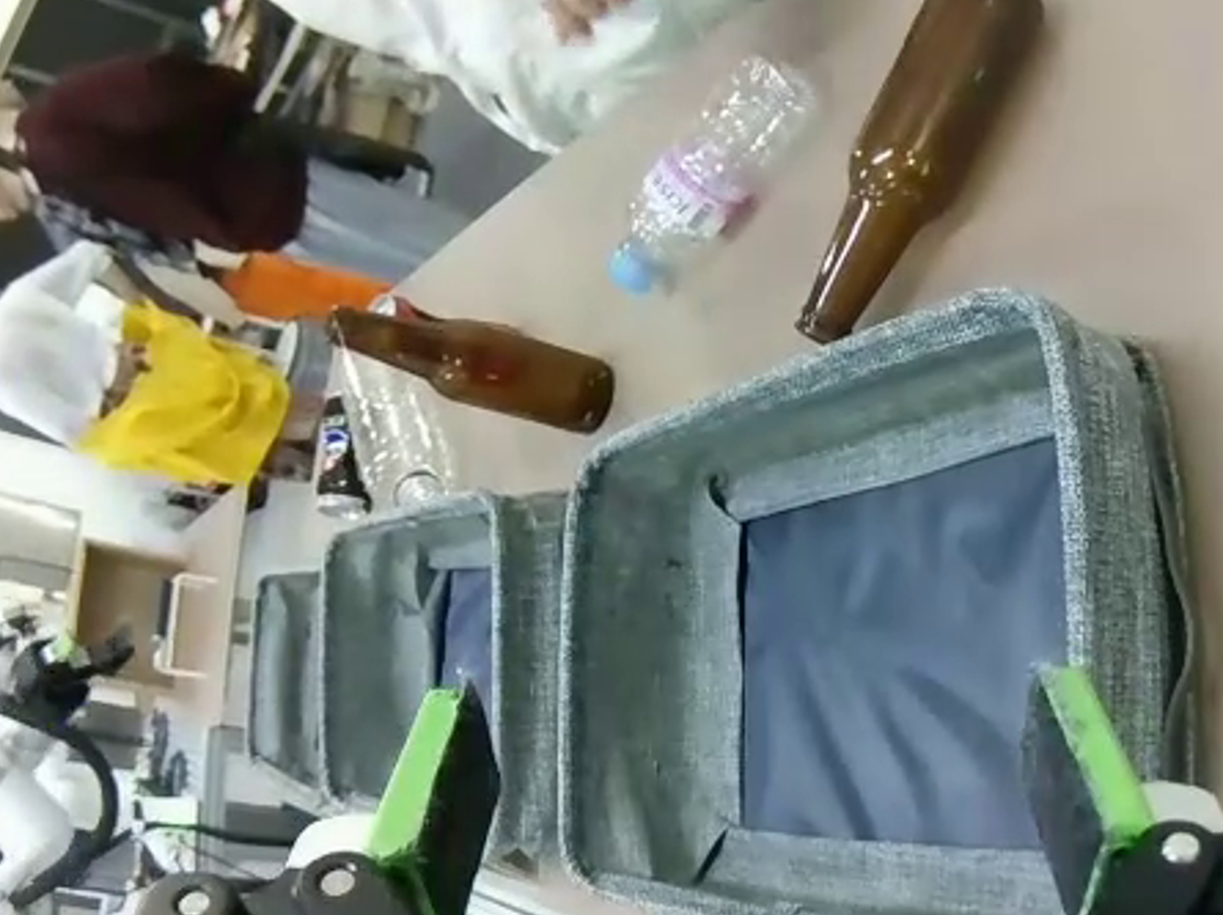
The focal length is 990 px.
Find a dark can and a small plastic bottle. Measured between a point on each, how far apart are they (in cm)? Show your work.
Dark can: pixel (339, 487), depth ≈ 99.9 cm
Small plastic bottle: pixel (702, 185), depth ≈ 56.3 cm
Difference in the image plane ≈ 44.4 cm
Depth difference = 99.9 - 56.3 = 43.6 cm
Straight-line distance = sqrt(difference in the image plane^2 + depth difference^2) = sqrt(44.4^2 + 43.6^2) = 62.2 cm
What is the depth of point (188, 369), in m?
2.357
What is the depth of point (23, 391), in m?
2.106
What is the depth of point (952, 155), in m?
0.445
